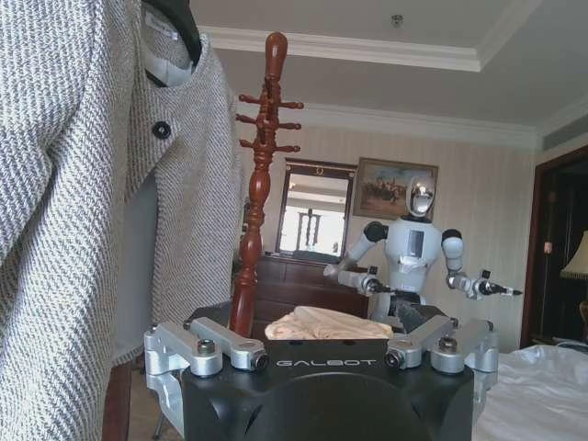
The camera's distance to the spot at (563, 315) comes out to 3.3 m.
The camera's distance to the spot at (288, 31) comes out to 2.8 m.
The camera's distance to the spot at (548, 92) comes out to 3.0 m.
